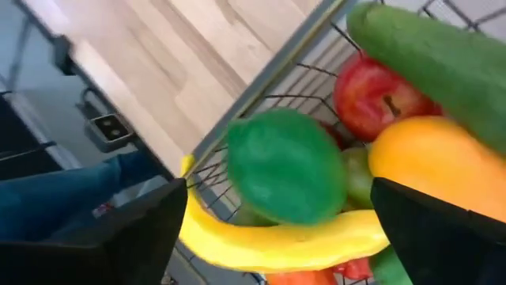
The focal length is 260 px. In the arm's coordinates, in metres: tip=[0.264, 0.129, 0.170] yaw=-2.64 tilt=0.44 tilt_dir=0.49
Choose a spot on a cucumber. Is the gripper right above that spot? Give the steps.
Cucumber: pixel (447, 58)
Where the gripper would land: (303, 154)
Gap right in the picture ≈ 0.061 m
Gap up in the picture ≈ 0.052 m
Picture right, in the arm's axes = (cos(yaw), sin(yaw)) = (cos(-2.64), sin(-2.64)) = (-0.877, -0.481)
Picture up, in the arm's axes = (-sin(yaw), cos(yaw)) = (0.481, -0.877)
Move = gap right × picture right + gap up × picture up = 0.061 × (-0.877, -0.481) + 0.052 × (0.481, -0.877) = (-0.028, -0.075) m
Target = tip + move = (0.264, 0.129) + (-0.028, -0.075) = (0.236, 0.054) m
Length of the move = √((-0.028)² + (-0.075)²) = 0.080 m
Lined up (within 0.02 m)? 0.080 ≥ 0.02, so no
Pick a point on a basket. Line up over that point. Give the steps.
Basket: pixel (294, 83)
Where the gripper would land: (303, 154)
Gap right in the picture ≈ -0.048 m
Gap up in the picture ≈ 0.021 m
Picture right, in the arm's axes = (cos(yaw), sin(yaw)) = (cos(-2.64), sin(-2.64)) = (-0.877, -0.481)
Picture up, in the arm's axes = (-sin(yaw), cos(yaw)) = (0.481, -0.877)
Move = gap right × picture right + gap up × picture up = -0.048 × (-0.877, -0.481) + 0.021 × (0.481, -0.877) = (0.052, 0.005) m
Target = tip + move = (0.264, 0.129) + (0.052, 0.005) = (0.316, 0.134) m
Length of the move = √(0.052² + 0.005²) = 0.052 m
Lined up to begin with (within 0.02 m)? 0.052 ≥ 0.02, so no
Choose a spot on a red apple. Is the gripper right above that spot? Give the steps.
Red apple: pixel (376, 99)
Where the gripper would land: (303, 154)
Gap right in the picture ≈ 0.033 m
Gap up in the picture ≈ 0.023 m
Picture right, in the arm's axes = (cos(yaw), sin(yaw)) = (cos(-2.64), sin(-2.64)) = (-0.877, -0.481)
Picture up, in the arm's axes = (-sin(yaw), cos(yaw)) = (0.481, -0.877)
Move = gap right × picture right + gap up × picture up = 0.033 × (-0.877, -0.481) + 0.023 × (0.481, -0.877) = (-0.018, -0.036) m
Target = tip + move = (0.264, 0.129) + (-0.018, -0.036) = (0.246, 0.093) m
Length of the move = √((-0.018)² + (-0.036)²) = 0.040 m
Lined up (within 0.02 m)? 0.040 ≥ 0.02, so no
